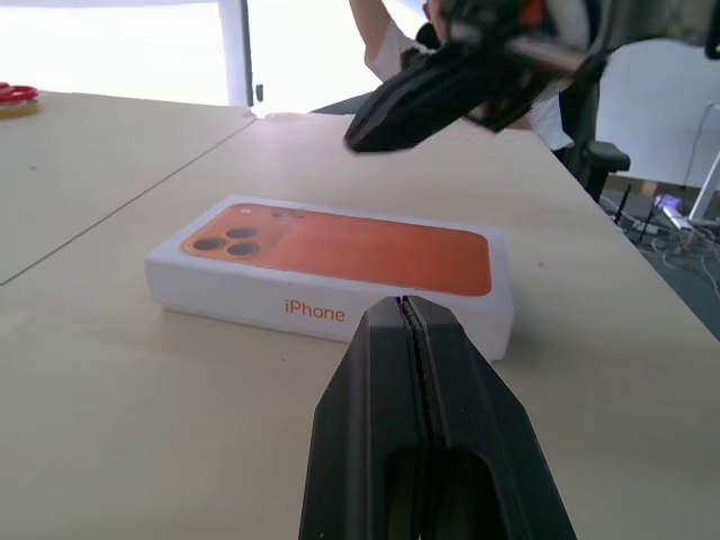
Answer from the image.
far object the point at (16, 332) vs the point at (398, 333): point at (16, 332)
the lid located at (339, 271) depth from viewpoint (cm): 20.6
range to the point at (21, 281) (cm): 25.3
viewer distance to the point at (372, 286) (cm): 19.7
viewer distance to the point at (443, 407) (cm): 6.1
3D dist the point at (16, 332) to the lid located at (339, 271) (cm): 16.4
the point at (21, 281) → the point at (443, 407) length (cm): 28.3
depth reading for the point at (205, 225) (cm): 24.3
